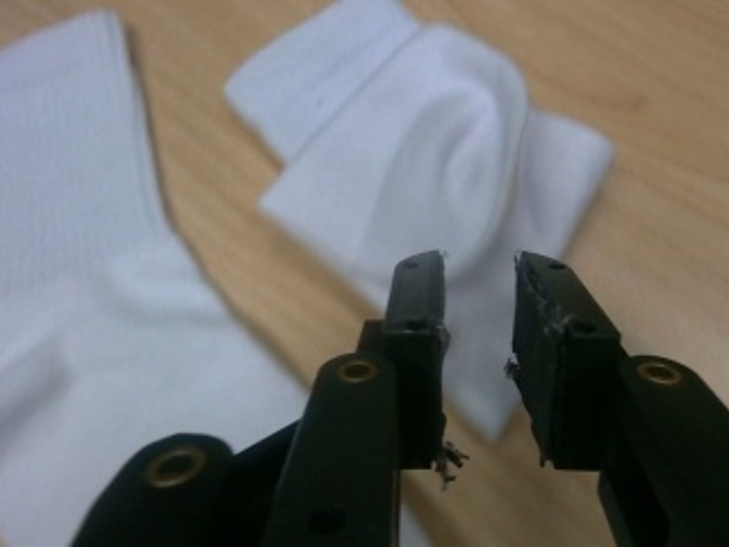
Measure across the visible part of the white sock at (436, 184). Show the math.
Actual size: about 7.1 cm
Edge pixels: (345, 274), (525, 97)
Size in the image = sqrt((525 - 345)^2 + (274 - 97)^2) = 252 px
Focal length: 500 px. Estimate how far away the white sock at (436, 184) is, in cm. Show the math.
Depth = focal length * actual size / size in the image = 500 * 7.1 / 252 = 14.1 cm
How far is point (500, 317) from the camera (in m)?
0.124
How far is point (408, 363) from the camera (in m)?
0.077
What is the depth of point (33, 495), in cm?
13.1
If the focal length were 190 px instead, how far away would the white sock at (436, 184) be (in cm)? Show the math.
Depth = focal length * actual size / size in the image = 190 * 7.1 / 252 = 5.4 cm
